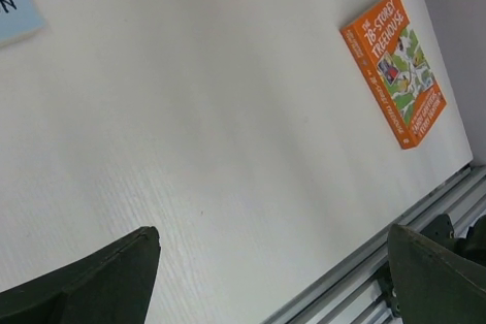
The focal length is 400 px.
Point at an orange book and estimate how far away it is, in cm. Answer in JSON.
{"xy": [382, 39], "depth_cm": 56.3}
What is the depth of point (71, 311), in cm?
8.8
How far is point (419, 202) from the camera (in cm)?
61.7
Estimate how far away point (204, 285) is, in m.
0.372
